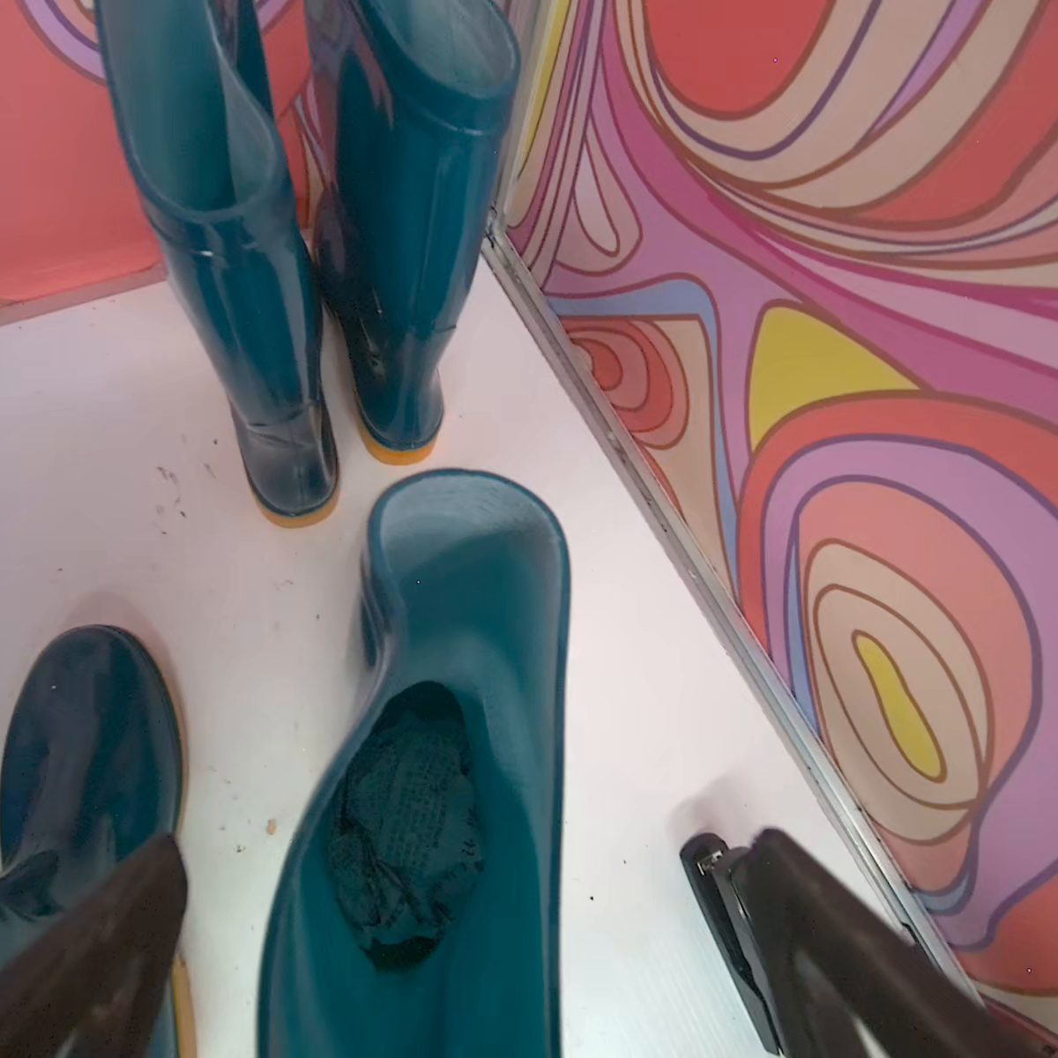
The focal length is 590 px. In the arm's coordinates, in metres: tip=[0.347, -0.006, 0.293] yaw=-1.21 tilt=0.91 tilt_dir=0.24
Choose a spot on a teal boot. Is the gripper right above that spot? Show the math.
Teal boot: pixel (104, 729)
Spot straight below the gripper: (400, 835)
Error right in the image ≈ -0.150 m
Error up in the image ≈ 0.044 m
Image right, in the arm's axes = (cos(yaw), sin(yaw)) = (cos(-1.21), sin(-1.21)) = (0.353, -0.936)
Image up, in the arm's axes = (-sin(yaw), cos(yaw)) = (0.936, 0.353)
Move = error right · image right + error up · image up = -0.150 · (0.353, -0.936) + 0.044 · (0.936, 0.353) = (-0.012, 0.156) m
Goal = tip + move = (0.347, -0.006) + (-0.012, 0.156) = (0.335, 0.150) m
Length of the move = √((-0.012)² + 0.156²) = 0.156 m
Lined up (within 0.02 m)? 0.156 ≥ 0.02, so no
